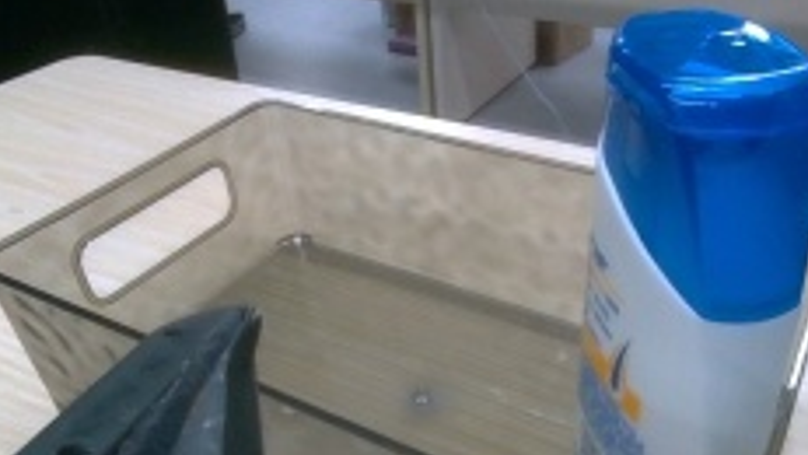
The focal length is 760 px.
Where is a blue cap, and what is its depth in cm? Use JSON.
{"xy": [718, 106], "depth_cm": 11.9}
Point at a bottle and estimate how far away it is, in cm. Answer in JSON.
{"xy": [708, 169], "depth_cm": 12.2}
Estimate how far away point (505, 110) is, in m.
1.915
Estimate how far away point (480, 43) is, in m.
1.757
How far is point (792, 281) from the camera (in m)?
0.130
